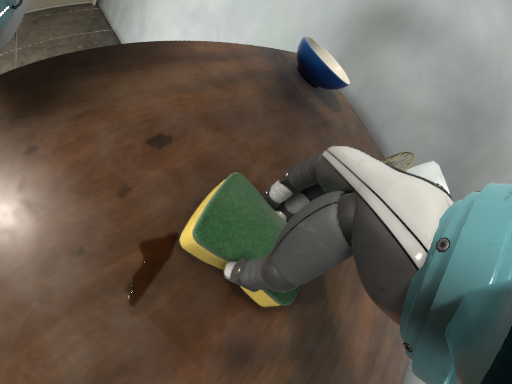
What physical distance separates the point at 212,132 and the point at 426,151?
2.148 feet

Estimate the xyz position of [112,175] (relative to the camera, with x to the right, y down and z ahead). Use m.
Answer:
(-0.103, -0.012, 0.138)

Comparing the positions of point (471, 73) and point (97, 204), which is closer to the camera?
point (97, 204)

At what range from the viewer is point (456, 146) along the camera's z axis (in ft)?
1.55

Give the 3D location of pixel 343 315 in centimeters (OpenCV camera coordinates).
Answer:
(10.4, 14.7, 22.6)

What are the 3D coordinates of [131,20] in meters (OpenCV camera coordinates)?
(-0.778, -1.071, 0.962)

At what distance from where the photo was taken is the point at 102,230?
0.12 m

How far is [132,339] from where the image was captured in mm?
104

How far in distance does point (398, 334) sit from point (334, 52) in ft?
2.44

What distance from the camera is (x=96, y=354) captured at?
8.5 cm

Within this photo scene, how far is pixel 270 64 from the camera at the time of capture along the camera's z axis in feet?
1.22

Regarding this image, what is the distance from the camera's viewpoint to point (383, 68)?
1.680 ft

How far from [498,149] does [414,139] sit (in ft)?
0.99

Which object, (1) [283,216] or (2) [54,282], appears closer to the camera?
(2) [54,282]

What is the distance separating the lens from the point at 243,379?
131 mm

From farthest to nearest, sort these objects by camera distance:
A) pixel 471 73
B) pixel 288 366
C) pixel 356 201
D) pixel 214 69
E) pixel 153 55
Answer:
1. pixel 471 73
2. pixel 214 69
3. pixel 153 55
4. pixel 288 366
5. pixel 356 201

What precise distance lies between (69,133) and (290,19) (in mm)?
741

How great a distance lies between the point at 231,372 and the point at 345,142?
0.43 metres

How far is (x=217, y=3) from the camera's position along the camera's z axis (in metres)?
0.67

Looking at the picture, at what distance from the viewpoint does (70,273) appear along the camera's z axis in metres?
0.10

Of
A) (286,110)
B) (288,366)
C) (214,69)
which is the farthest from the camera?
(286,110)

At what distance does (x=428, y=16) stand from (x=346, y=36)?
269 mm

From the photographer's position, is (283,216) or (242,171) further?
(242,171)
